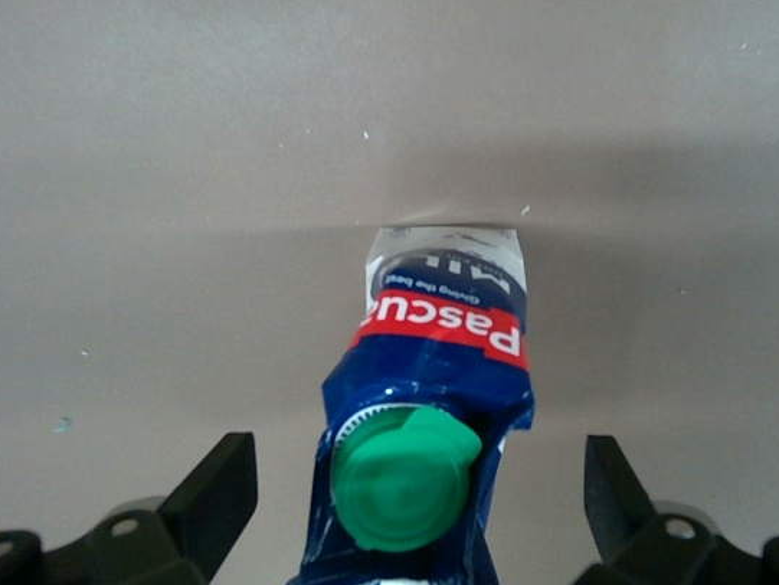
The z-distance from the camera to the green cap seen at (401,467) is 125 millimetres.
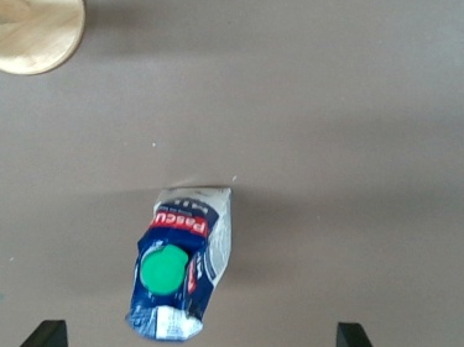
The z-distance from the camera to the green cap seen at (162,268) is 340 millimetres.
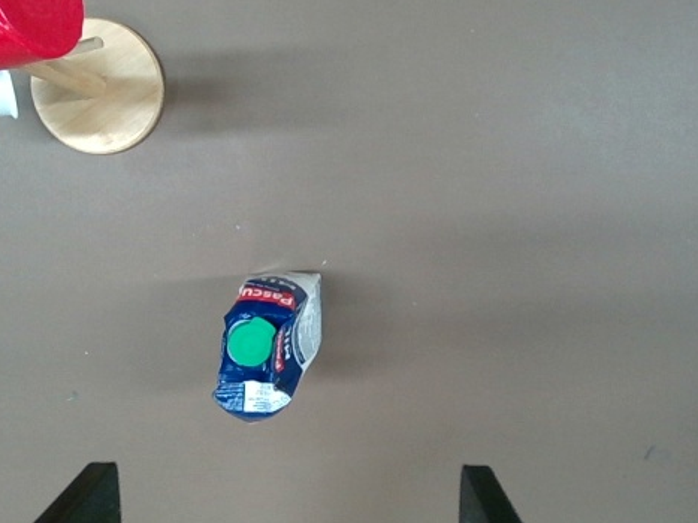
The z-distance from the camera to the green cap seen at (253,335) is 411 millimetres.
